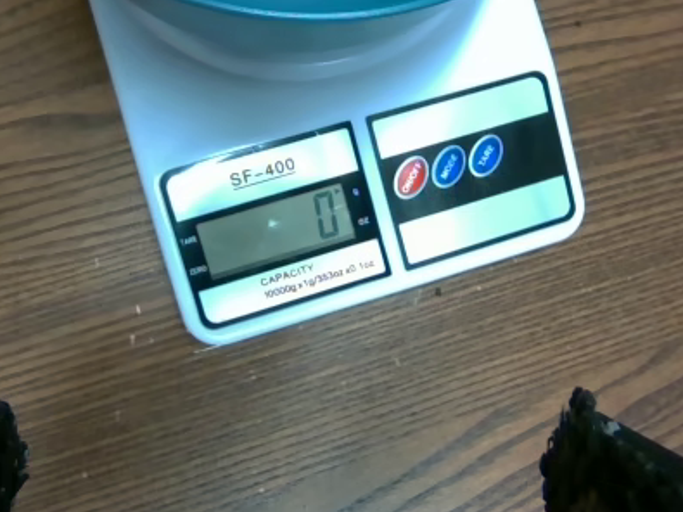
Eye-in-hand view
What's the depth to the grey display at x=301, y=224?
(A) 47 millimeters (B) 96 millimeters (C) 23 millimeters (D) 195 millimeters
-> D
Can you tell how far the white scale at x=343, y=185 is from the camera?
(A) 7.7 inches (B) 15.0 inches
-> A
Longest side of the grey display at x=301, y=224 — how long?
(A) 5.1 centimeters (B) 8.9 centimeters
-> A
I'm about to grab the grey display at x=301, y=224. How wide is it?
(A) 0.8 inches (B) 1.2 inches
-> A
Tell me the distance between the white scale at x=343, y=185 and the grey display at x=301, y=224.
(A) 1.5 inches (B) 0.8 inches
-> B
